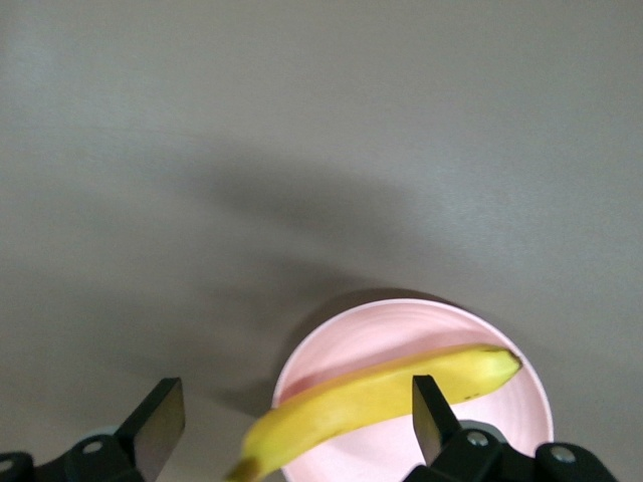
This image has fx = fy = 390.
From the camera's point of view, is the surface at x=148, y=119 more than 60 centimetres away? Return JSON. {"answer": false}
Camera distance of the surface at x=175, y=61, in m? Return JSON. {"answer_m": 0.304}
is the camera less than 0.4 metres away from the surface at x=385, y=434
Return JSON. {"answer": true}
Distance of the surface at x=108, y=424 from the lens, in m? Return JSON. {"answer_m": 0.345}
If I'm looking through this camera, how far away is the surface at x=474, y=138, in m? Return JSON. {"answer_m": 0.277}
